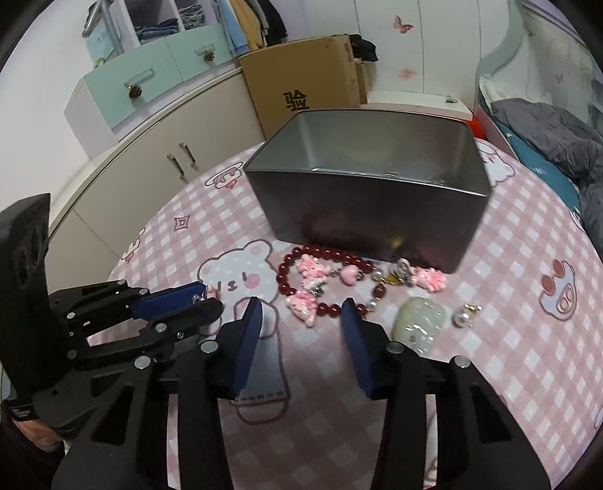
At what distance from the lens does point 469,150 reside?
11.9 cm

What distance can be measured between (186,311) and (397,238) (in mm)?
135

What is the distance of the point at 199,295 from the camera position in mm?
156

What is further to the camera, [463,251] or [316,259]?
[316,259]

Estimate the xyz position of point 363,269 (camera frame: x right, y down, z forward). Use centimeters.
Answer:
(4.1, 1.6, 14.8)

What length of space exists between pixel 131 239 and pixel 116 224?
2.89 inches

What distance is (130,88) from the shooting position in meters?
0.476

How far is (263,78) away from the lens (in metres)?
0.814

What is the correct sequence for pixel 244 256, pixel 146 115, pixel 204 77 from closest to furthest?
pixel 244 256, pixel 146 115, pixel 204 77

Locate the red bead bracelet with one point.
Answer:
[320,279]

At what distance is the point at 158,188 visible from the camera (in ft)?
2.062

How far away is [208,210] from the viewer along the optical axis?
0.233 m

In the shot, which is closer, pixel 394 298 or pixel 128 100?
pixel 394 298

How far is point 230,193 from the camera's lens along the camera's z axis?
0.241m

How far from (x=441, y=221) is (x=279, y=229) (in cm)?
11.2

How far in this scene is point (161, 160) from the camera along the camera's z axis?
0.615 meters

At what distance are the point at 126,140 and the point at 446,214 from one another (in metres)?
0.755

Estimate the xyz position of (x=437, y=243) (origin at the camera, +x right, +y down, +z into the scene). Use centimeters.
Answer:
(7.8, -0.1, 11.6)
